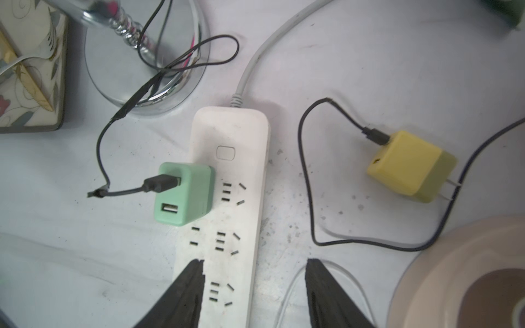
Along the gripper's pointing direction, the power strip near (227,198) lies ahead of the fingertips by 7 cm.
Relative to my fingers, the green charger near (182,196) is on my left.
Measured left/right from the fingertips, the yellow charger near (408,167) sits 12 cm right.
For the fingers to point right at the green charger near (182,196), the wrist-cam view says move up.
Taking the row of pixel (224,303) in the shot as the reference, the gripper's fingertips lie above it.
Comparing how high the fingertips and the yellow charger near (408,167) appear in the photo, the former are lower.
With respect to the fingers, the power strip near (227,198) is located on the left.
